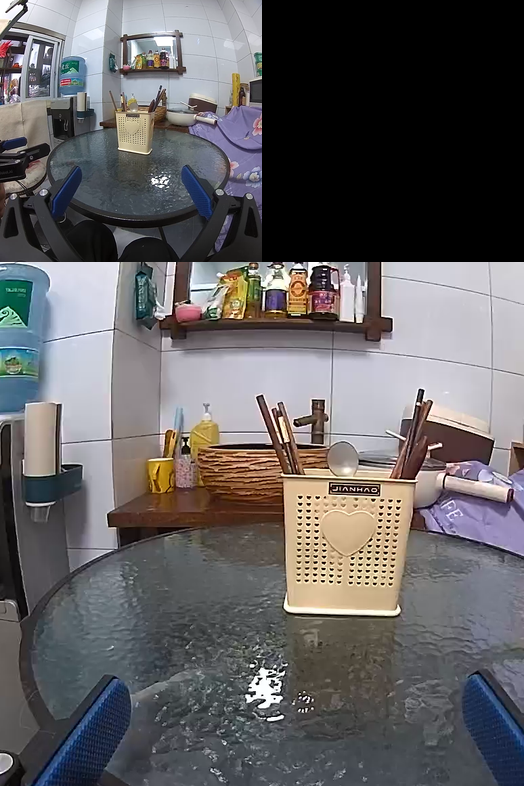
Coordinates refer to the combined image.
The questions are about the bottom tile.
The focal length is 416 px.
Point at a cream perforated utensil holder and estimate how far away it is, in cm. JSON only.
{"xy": [342, 545], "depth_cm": 44.1}
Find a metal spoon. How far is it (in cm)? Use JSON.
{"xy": [342, 458], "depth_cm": 44.7}
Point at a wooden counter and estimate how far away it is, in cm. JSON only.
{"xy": [163, 511], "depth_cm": 99.8}
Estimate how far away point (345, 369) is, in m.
1.32
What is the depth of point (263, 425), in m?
1.37
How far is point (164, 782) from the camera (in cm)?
22.7
